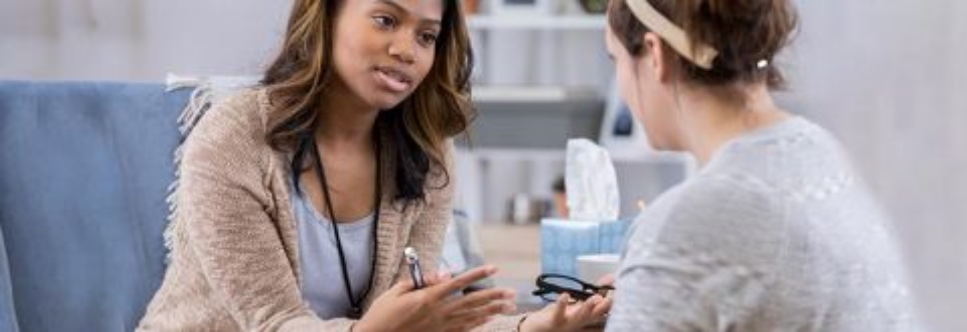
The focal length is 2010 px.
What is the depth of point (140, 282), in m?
3.86
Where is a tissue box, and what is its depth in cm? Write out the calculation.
Pixel: (577, 242)
Opposite edges: (540, 252), (627, 228)
Apparent span = √((627 - 540)² + (252 - 228)²) = 90 px
Real span ≈ 17.6 cm
Distance = focal length · real span / apparent span = 2010 · 17.6 / 90 = 393.1 cm
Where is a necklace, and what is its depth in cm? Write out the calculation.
Pixel: (335, 230)
Opposite edges: (315, 139), (359, 316)
Apparent span = √((359 - 315)² + (316 - 139)²) = 182 px
Real span ≈ 33.0 cm
Distance = focal length · real span / apparent span = 2010 · 33.0 / 182 = 364.5 cm
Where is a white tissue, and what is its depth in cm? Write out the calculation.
Pixel: (591, 182)
Opposite edges: (581, 139), (599, 220)
Apparent span = √((599 - 581)² + (220 - 139)²) = 83 px
Real span ≈ 17.0 cm
Distance = focal length · real span / apparent span = 2010 · 17.0 / 83 = 411.7 cm
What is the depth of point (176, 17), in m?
5.31
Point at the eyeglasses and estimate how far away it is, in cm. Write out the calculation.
Pixel: (567, 286)
Opposite edges: (536, 284), (613, 288)
Apparent span = √((613 - 536)² + (288 - 284)²) = 77 px
Real span ≈ 12.9 cm
Distance = focal length · real span / apparent span = 2010 · 12.9 / 77 = 336.7 cm
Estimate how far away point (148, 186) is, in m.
3.86
